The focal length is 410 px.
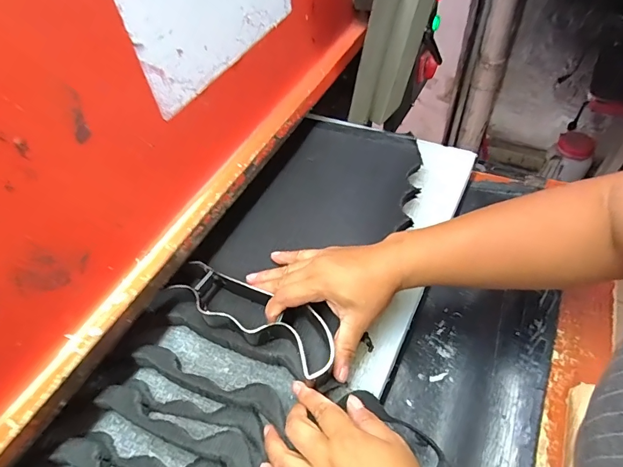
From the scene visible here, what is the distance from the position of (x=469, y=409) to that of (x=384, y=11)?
523mm

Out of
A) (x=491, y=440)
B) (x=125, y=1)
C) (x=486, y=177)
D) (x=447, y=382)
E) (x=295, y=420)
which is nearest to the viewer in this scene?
(x=125, y=1)

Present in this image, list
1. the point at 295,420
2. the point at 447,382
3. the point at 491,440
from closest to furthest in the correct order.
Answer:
the point at 295,420, the point at 491,440, the point at 447,382

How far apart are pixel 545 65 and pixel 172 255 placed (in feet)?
6.070

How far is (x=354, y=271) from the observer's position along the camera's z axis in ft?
1.279

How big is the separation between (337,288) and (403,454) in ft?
0.475

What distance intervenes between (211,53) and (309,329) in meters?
0.294

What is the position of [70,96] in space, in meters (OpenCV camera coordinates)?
(-0.170, -0.097, 0.292)

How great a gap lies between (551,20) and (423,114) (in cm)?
55.9

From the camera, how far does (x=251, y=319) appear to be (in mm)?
433

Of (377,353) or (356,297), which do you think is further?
(377,353)

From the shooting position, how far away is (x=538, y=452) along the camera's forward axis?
37.5 centimetres

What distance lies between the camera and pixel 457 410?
415mm

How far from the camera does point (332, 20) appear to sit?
614mm

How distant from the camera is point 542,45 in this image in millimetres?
1646

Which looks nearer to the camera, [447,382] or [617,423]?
[617,423]

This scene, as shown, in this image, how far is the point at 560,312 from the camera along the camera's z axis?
460 millimetres

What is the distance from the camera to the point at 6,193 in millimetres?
274

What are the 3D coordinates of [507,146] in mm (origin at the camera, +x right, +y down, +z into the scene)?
(966, -429, 2041)

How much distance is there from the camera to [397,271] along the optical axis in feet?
1.289

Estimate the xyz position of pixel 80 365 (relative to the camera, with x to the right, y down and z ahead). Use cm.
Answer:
(-19.6, 11.2, 35.2)

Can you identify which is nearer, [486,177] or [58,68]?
[58,68]

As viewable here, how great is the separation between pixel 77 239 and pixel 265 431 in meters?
0.232
